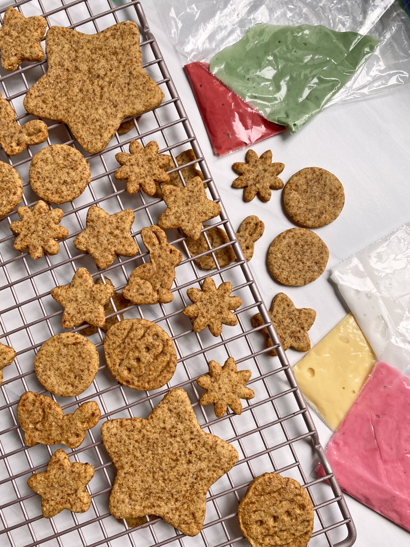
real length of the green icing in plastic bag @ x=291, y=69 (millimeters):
112
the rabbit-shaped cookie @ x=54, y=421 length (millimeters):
50
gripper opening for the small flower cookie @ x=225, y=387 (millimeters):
38
